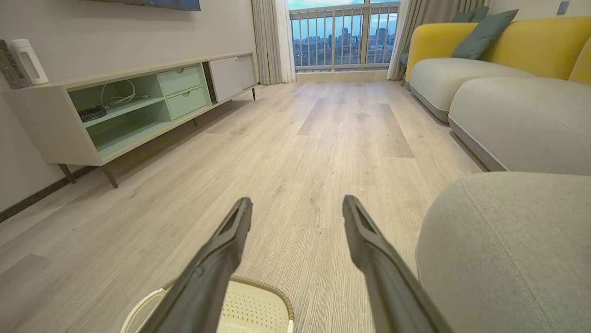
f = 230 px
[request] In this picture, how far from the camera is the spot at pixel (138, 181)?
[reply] 4.1 feet.
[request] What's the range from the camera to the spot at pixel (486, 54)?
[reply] 6.7 feet.
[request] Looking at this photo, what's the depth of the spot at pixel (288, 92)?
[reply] 10.0 feet.
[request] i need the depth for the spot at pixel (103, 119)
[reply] 3.6 feet.
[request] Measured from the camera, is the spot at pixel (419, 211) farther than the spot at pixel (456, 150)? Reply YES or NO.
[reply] NO.
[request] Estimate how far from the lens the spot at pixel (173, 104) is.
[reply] 4.9 feet.
